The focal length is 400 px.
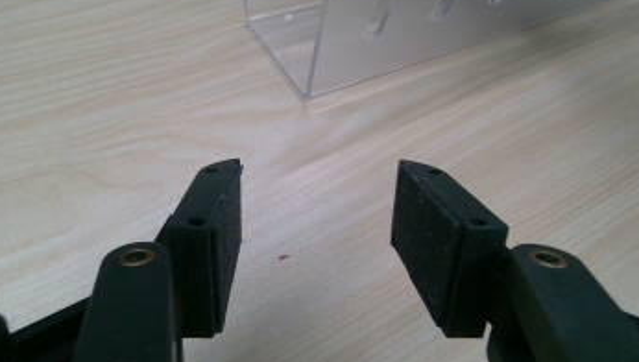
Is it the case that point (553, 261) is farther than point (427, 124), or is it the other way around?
point (427, 124)

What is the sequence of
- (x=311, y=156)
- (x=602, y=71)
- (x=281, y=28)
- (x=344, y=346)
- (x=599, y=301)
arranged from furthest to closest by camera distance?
(x=602, y=71) > (x=281, y=28) > (x=311, y=156) > (x=344, y=346) > (x=599, y=301)

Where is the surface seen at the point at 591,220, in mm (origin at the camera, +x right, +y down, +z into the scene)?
(116, 17, 177)

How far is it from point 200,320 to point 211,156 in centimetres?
9.5

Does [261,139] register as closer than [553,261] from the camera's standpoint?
No

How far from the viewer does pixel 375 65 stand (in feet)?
0.65

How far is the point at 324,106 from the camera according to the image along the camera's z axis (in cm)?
19.0

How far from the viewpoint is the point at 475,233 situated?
3.06 inches

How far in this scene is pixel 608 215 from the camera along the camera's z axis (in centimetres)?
18.0

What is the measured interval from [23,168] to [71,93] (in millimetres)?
42

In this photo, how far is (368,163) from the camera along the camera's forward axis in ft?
0.57

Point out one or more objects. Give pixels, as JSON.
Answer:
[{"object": "clear rack", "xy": [416, 19]}]

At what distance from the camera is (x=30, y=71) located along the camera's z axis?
0.17 meters

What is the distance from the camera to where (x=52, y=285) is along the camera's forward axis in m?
0.12

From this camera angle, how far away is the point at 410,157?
180 millimetres

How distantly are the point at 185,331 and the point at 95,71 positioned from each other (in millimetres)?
149

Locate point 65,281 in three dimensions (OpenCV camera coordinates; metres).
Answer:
(-0.083, 0.033, 0.125)

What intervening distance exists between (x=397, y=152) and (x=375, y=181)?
2.1 cm
